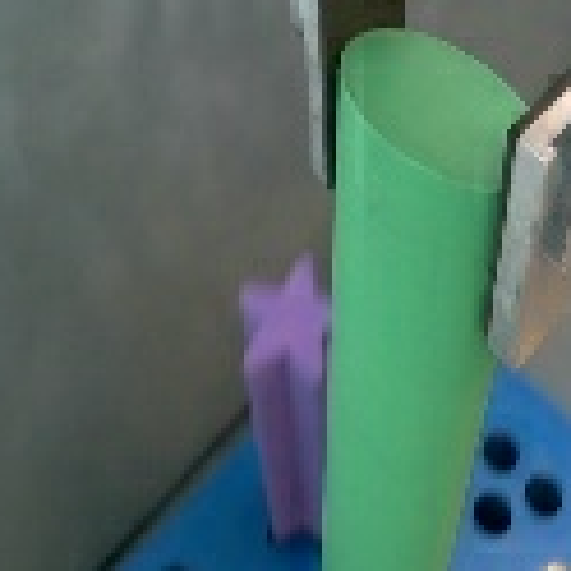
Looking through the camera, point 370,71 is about 14.3 cm away.
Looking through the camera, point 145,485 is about 39.5 cm away.
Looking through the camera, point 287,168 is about 44.1 cm away.
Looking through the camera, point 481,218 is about 12.7 cm away.
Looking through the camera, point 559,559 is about 31.2 cm away.
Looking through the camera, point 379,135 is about 13.0 cm away.
